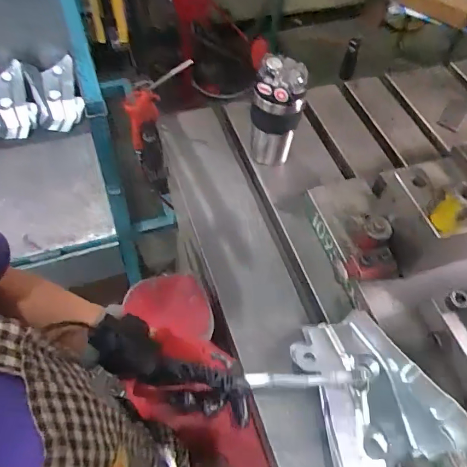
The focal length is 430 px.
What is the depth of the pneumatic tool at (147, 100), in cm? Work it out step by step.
Edges: (191, 59), (135, 152)
True size across the view ≈ 20.1 cm
Size in the image = √((191 - 135)² + (152 - 59)²) = 109 px
Depth = focal length · true size / size in the image = 430 · 20.1 / 109 = 79.3 cm
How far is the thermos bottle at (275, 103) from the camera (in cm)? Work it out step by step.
Edges: (286, 56), (267, 165)
True size across the view ≈ 18.3 cm
Size in the image = √((286 - 267)² + (165 - 56)²) = 111 px
Depth = focal length · true size / size in the image = 430 · 18.3 / 111 = 70.9 cm
